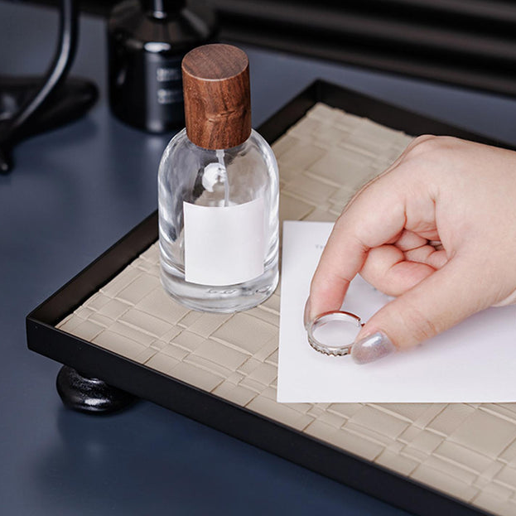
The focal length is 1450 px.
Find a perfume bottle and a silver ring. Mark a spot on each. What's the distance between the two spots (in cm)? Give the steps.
Perfume bottle: pixel (218, 190), depth ~ 57.5 cm
Silver ring: pixel (326, 320), depth ~ 57.8 cm
Difference across the image ~ 6.7 cm
Depth difference = 57.8 - 57.5 = 0.3 cm
Total distance = sqrt(difference across the image**2 + depth difference**2) = sqrt(6.7**2 + 0.3**2) = 6.7 cm
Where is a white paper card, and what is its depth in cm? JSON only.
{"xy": [393, 375], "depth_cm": 55.6}
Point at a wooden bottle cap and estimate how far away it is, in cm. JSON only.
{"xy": [217, 96], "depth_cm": 53.6}
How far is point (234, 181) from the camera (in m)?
0.575
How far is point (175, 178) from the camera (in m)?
0.573
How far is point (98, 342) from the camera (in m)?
0.565
